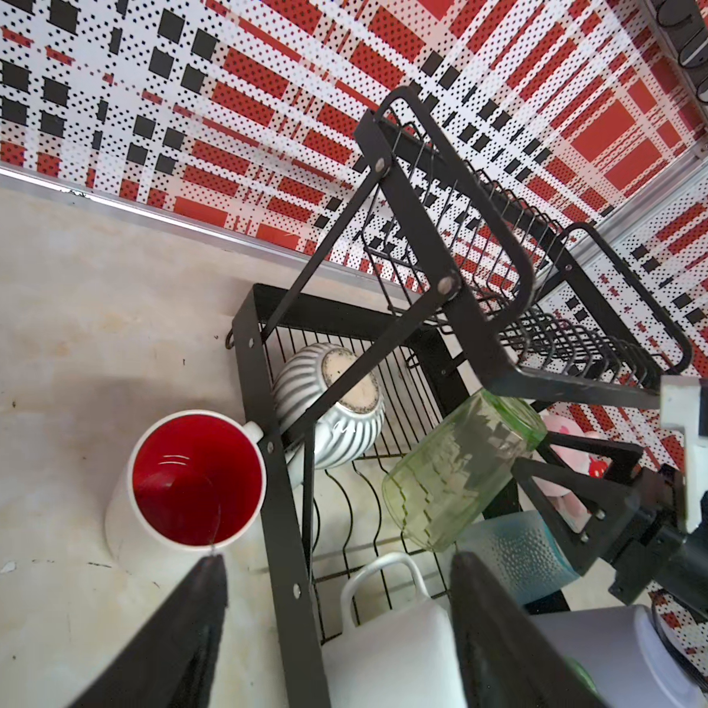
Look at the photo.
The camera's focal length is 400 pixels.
Prompt: How far am I from the mug near (x=186, y=502), measured at the fingertips? Use mm.
Response: 241

